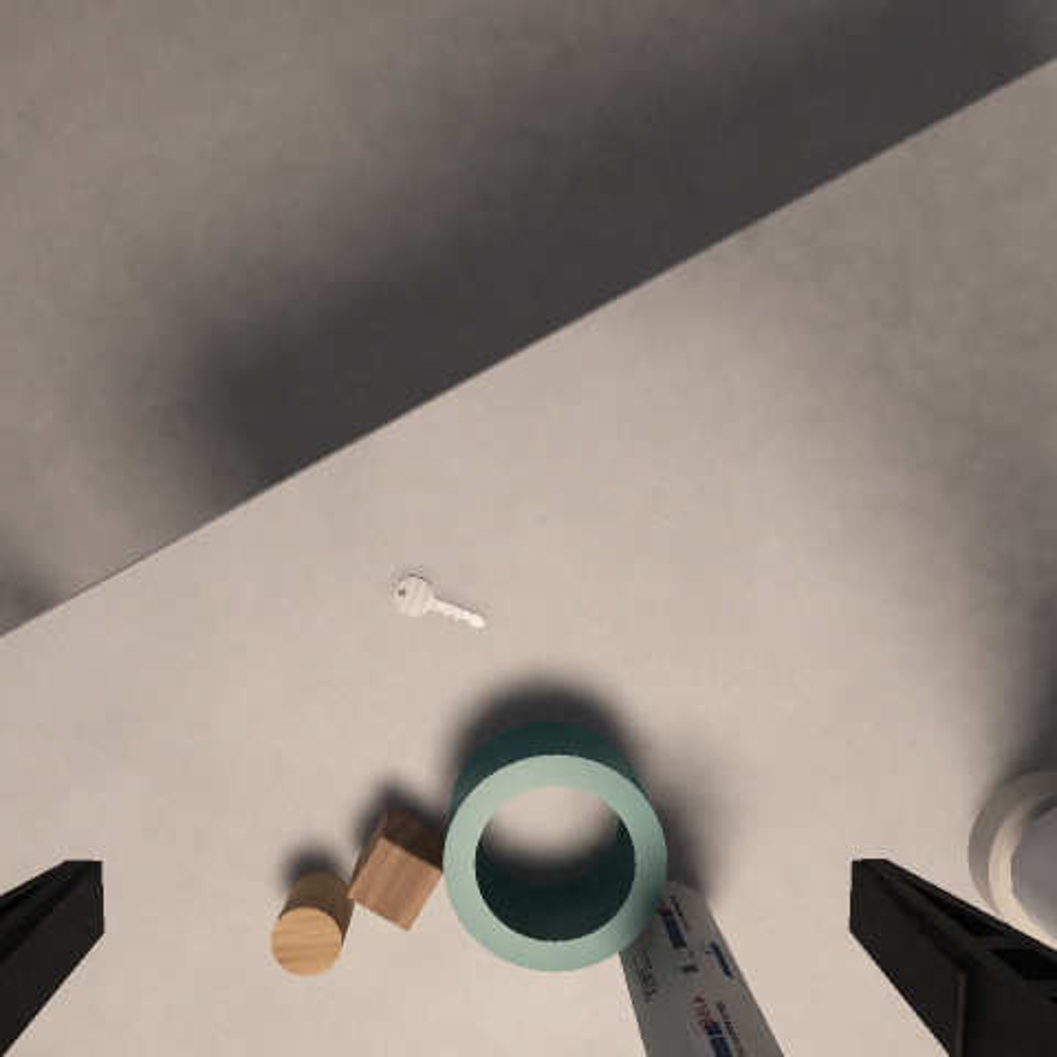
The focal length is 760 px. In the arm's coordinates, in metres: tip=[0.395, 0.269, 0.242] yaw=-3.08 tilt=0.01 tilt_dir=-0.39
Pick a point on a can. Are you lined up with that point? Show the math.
Can: pixel (692, 985)
Going straight down, the gripper lands at: (487, 591)
Error right in the picture: about 0.087 m
Error up in the picture: about -0.154 m
Picture right, in the arm's axes = (cos(yaw), sin(yaw)) = (cos(-3.08), sin(-3.08)) = (-0.998, -0.062)
Picture up, in the arm's axes = (-sin(yaw), cos(yaw)) = (0.062, -0.998)
Move = error right * picture right + error up * picture up = 0.087 * (-0.998, -0.062) + (-0.154) * (0.062, -0.998) = (-0.096, 0.148) m
Target = tip + move = (0.395, 0.269) + (-0.096, 0.148) = (0.299, 0.417) m
Distance to move = sqrt((-0.096)^2 + 0.148^2) = 0.176 m
Lined up (within 0.02 m)? 0.176 >= 0.02, so no
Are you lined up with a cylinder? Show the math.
Cylinder: pixel (313, 923)
Going straight down, the gripper lands at: (487, 591)
Error right in the picture: about -0.085 m
Error up in the picture: about -0.160 m
Picture right, in the arm's axes = (cos(yaw), sin(yaw)) = (cos(-3.08), sin(-3.08)) = (-0.998, -0.062)
Picture up, in the arm's axes = (-sin(yaw), cos(yaw)) = (0.062, -0.998)
Move = error right * picture right + error up * picture up = -0.085 * (-0.998, -0.062) + (-0.160) * (0.062, -0.998) = (0.075, 0.165) m
Target = tip + move = (0.395, 0.269) + (0.075, 0.165) = (0.470, 0.434) m
Distance to move = sqrt(0.075^2 + 0.165^2) = 0.181 m
Lined up (within 0.02 m)? 0.181 >= 0.02, so no
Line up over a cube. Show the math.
Cube: pixel (397, 868)
Going straight down, the gripper lands at: (487, 591)
Error right in the picture: about -0.044 m
Error up in the picture: about -0.131 m
Picture right, in the arm's axes = (cos(yaw), sin(yaw)) = (cos(-3.08), sin(-3.08)) = (-0.998, -0.062)
Picture up, in the arm's axes = (-sin(yaw), cos(yaw)) = (0.062, -0.998)
Move = error right * picture right + error up * picture up = -0.044 * (-0.998, -0.062) + (-0.131) * (0.062, -0.998) = (0.036, 0.133) m
Target = tip + move = (0.395, 0.269) + (0.036, 0.133) = (0.431, 0.402) m
Distance to move = sqrt(0.036^2 + 0.133^2) = 0.138 m
Already lined up (within 0.02 m)? 0.138 >= 0.02, so no
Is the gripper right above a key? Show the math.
Key: pixel (426, 602)
Going straight down, the gripper lands at: (487, 591)
Error right in the picture: about -0.032 m
Error up in the picture: about -0.005 m
Picture right, in the arm's axes = (cos(yaw), sin(yaw)) = (cos(-3.08), sin(-3.08)) = (-0.998, -0.062)
Picture up, in the arm's axes = (-sin(yaw), cos(yaw)) = (0.062, -0.998)
Move = error right * picture right + error up * picture up = -0.032 * (-0.998, -0.062) + (-0.005) * (0.062, -0.998) = (0.032, 0.007) m
Target = tip + move = (0.395, 0.269) + (0.032, 0.007) = (0.427, 0.276) m
Distance to move = sqrt(0.032^2 + 0.007^2) = 0.033 m
Lined up (within 0.02 m)? 0.033 >= 0.02, so no
